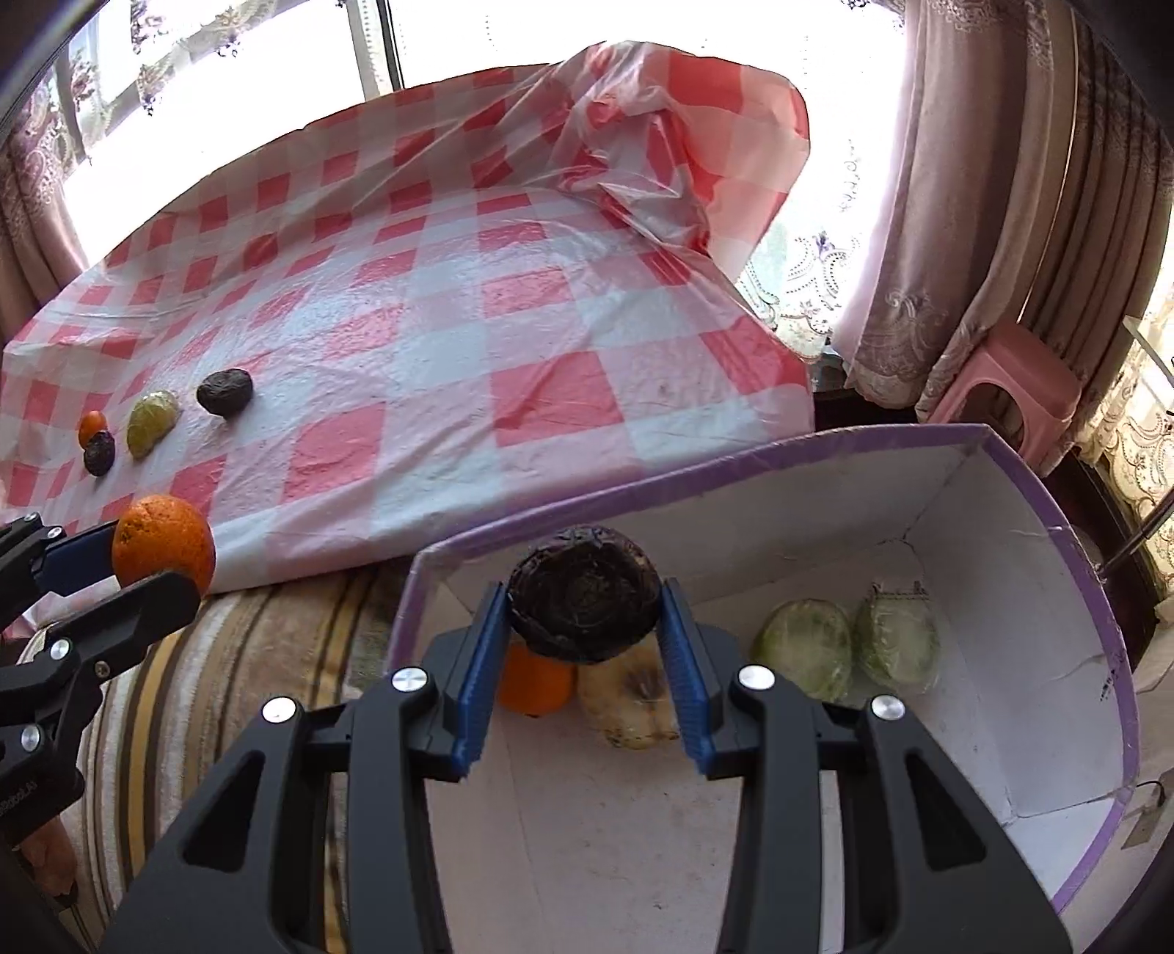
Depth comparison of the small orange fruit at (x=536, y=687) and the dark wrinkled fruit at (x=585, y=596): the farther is the small orange fruit.
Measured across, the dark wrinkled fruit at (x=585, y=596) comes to 3.8 centimeters.
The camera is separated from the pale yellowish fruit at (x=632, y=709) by 19.3 centimeters.
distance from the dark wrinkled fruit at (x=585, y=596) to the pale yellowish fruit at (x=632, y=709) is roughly 11.6 centimeters
